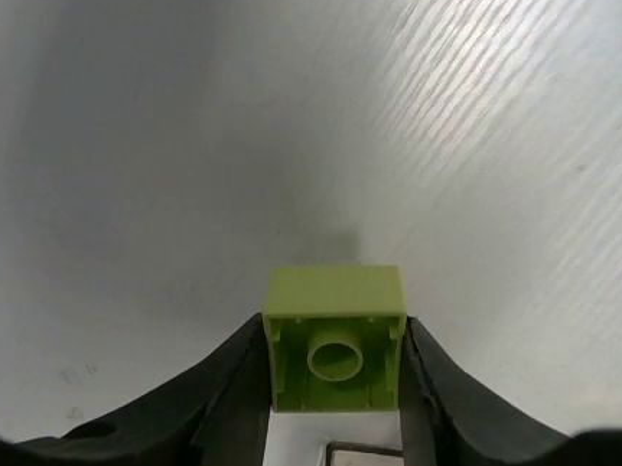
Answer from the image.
If you measured from the camera, would the spot at (463,20) or the spot at (466,440) be closer?

spot at (466,440)

If you measured from the camera, would the spot at (163,434) or the spot at (608,326) be closer?

spot at (163,434)

what is distance of the spot at (413,220) to the camera
In centimeters, please. Number only.

16.0

Distance from the spot at (413,220) to the spot at (463,20)? In centimeters, please. Number only.

5.3

